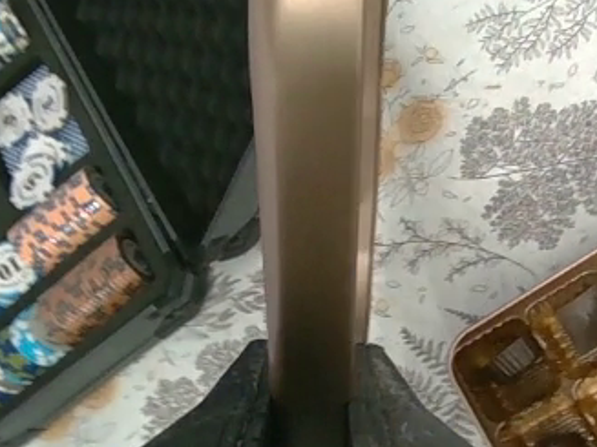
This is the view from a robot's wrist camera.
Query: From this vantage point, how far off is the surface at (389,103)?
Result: 49.2 centimeters
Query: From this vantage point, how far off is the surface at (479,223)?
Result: 45.4 centimeters
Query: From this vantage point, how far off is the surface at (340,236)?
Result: 9.8 centimeters
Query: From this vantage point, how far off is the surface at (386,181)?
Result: 48.3 centimeters
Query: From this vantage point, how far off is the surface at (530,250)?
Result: 43.8 centimeters
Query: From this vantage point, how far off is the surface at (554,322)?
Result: 40.1 centimeters
